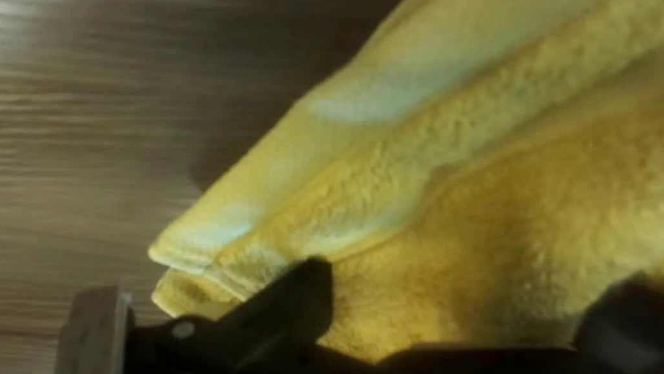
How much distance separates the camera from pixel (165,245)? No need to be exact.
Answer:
That's 15cm.
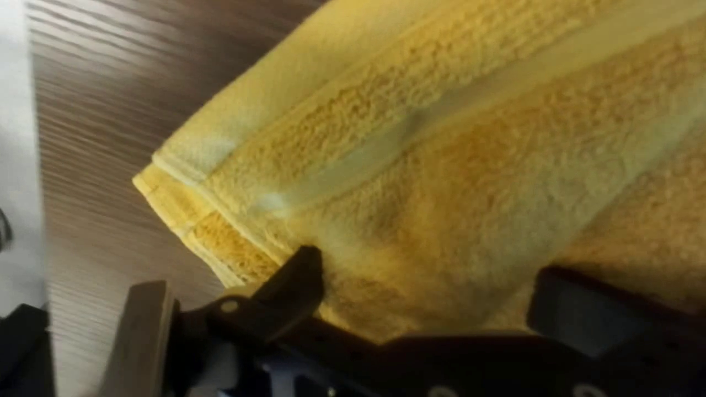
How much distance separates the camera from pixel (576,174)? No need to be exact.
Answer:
That's 11cm.
